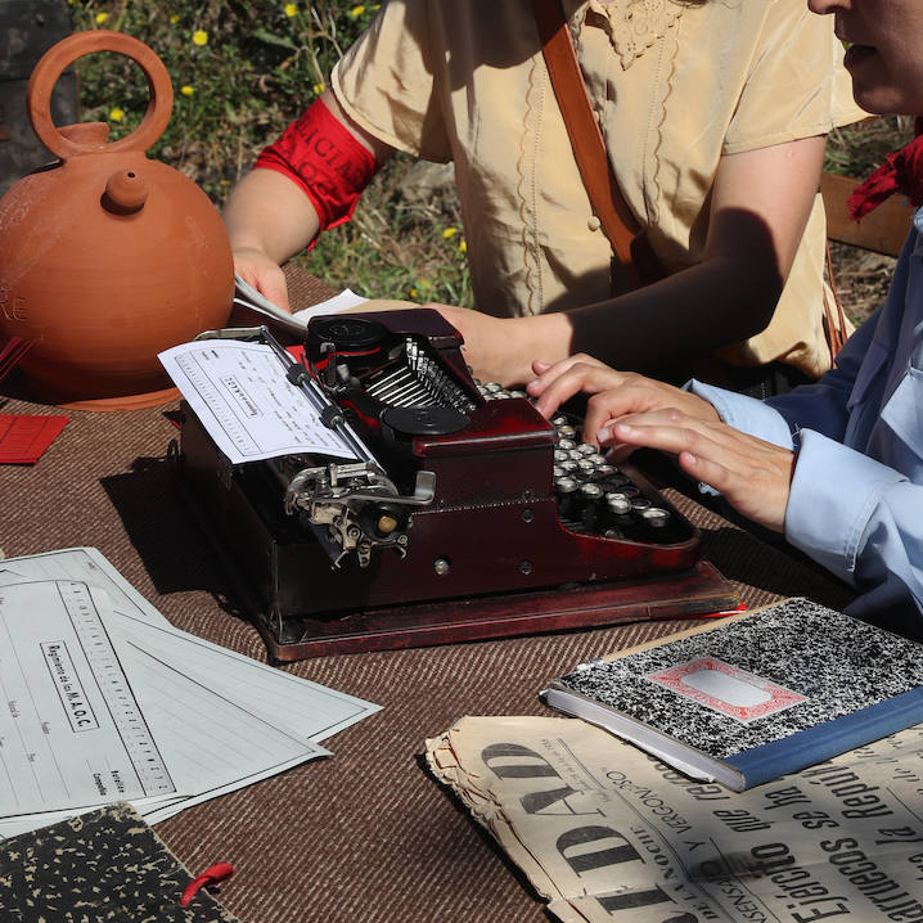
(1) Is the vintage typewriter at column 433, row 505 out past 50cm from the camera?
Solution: yes
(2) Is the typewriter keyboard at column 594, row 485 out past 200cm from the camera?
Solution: no
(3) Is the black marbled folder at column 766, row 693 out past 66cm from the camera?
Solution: yes
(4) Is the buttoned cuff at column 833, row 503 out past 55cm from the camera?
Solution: yes
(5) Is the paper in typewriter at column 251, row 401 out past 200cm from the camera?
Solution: no
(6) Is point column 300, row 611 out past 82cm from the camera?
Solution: yes
